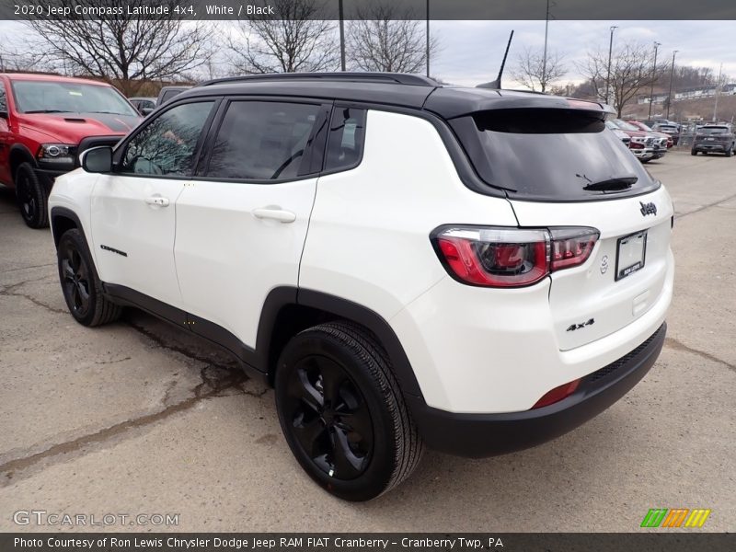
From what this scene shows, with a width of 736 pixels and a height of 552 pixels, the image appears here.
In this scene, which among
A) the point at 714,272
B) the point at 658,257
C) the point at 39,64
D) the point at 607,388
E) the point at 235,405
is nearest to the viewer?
the point at 607,388

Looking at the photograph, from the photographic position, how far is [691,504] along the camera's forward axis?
242 centimetres

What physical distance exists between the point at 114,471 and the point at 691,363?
11.8 feet

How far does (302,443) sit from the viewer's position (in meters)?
2.53

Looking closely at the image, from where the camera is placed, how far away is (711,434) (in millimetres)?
2932

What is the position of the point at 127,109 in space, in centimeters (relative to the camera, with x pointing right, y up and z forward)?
(-370, 257, 851)

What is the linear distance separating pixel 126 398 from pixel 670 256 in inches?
121

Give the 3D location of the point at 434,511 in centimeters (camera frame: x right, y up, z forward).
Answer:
(29, -102, 239)

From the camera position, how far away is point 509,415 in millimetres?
1950

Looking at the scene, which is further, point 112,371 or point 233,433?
point 112,371

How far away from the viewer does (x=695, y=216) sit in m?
9.39

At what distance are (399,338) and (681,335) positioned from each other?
3224 mm

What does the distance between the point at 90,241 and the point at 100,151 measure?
68 cm

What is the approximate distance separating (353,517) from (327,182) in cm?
142

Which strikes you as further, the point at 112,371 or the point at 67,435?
the point at 112,371

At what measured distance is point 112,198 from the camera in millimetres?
3541

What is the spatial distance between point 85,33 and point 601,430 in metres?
23.6

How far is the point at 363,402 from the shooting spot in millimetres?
2189

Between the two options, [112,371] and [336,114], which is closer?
[336,114]

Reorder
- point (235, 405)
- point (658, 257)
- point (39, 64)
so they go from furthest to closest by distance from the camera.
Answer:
point (39, 64) > point (235, 405) > point (658, 257)

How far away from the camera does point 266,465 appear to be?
267 centimetres

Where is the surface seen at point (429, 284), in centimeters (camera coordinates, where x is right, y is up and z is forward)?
(21, -3, 192)

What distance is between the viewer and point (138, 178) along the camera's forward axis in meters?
3.37
